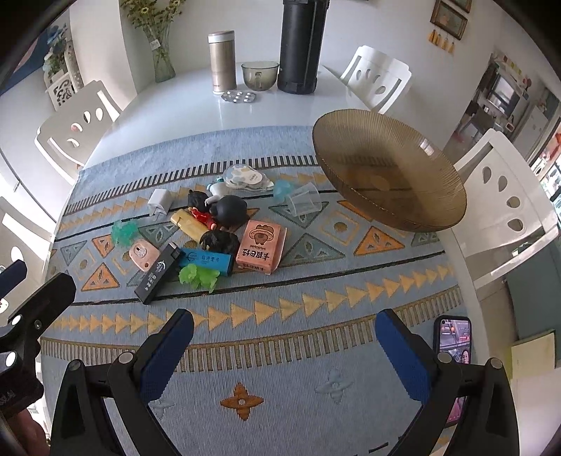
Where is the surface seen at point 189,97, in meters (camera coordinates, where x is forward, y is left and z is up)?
(0.473, 0.272, 0.439)

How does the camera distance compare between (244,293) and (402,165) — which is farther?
(402,165)

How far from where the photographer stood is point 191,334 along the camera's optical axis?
0.332ft

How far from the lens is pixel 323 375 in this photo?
19.7cm

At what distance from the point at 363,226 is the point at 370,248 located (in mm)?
35

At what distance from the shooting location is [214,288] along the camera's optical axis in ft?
0.764

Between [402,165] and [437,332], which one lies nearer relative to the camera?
[437,332]

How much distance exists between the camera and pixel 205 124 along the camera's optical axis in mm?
391

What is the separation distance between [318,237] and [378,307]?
0.383ft

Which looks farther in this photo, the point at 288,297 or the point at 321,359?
the point at 288,297

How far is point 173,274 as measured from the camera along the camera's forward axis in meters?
0.238

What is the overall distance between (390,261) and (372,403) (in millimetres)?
183

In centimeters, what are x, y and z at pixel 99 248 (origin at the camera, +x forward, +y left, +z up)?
(24.3, 28.4, -0.1)

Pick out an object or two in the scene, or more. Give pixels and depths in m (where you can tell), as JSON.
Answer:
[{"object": "pink box", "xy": [260, 246], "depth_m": 0.241}, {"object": "blue box", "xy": [206, 261], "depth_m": 0.236}, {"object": "yellow bar", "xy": [190, 222], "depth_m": 0.259}, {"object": "brown glass dish", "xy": [386, 171]}, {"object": "phone", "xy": [452, 338], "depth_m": 0.203}, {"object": "black stick", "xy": [157, 273], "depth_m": 0.217}]

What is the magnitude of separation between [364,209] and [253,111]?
1.187 ft

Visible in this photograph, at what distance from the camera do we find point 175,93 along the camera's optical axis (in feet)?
1.633

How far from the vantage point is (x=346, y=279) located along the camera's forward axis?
0.249 meters

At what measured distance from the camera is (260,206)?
0.292 m
